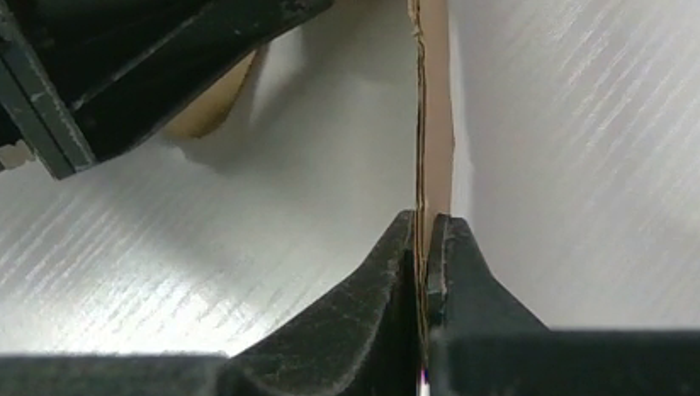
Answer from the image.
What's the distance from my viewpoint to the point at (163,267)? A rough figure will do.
around 23 centimetres
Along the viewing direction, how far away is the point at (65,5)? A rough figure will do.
around 16 centimetres
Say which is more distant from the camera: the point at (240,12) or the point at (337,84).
the point at (337,84)
